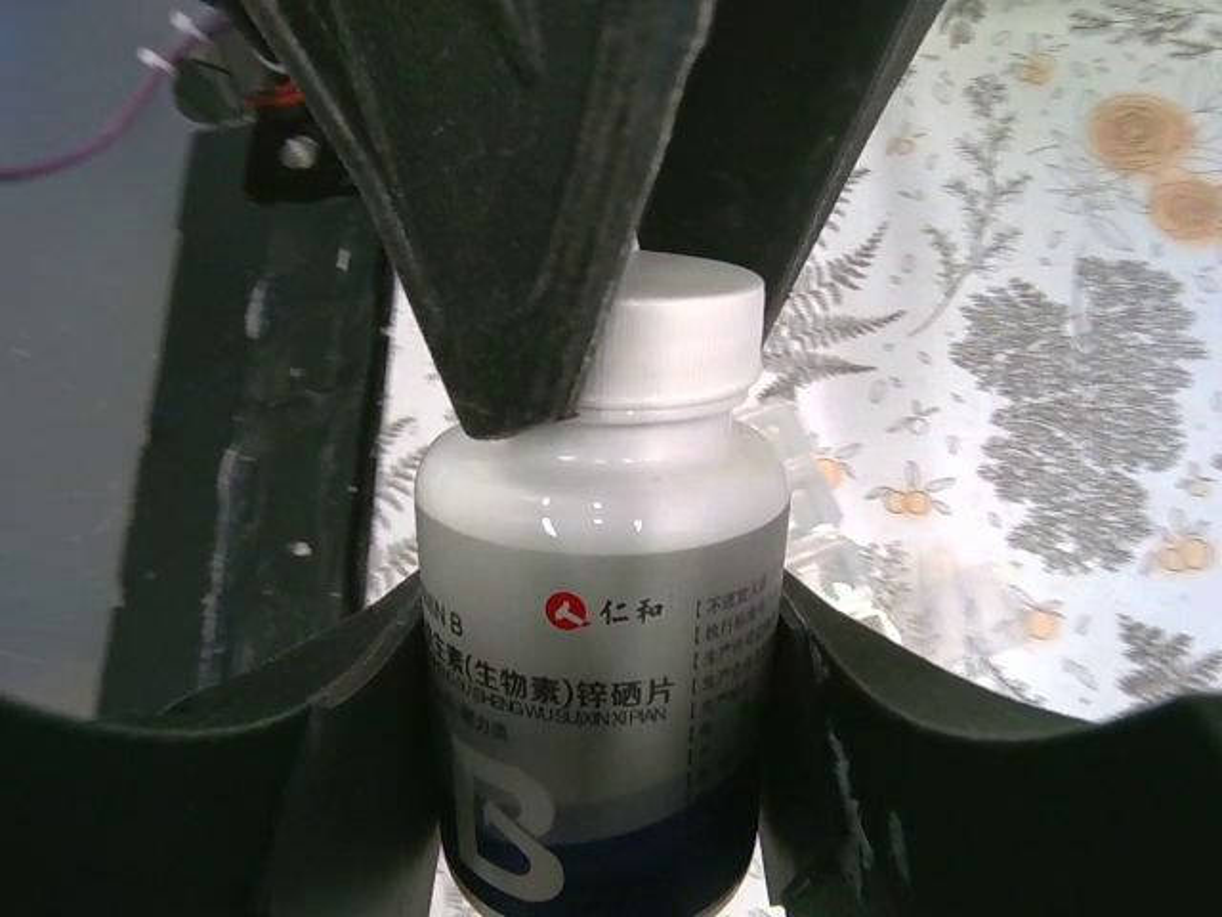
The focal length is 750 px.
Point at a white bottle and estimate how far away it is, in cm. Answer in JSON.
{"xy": [604, 545], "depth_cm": 7.9}
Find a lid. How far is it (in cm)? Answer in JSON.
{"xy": [680, 339], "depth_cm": 7.9}
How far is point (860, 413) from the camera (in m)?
0.305
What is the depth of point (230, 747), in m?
0.054
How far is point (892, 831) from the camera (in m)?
0.066
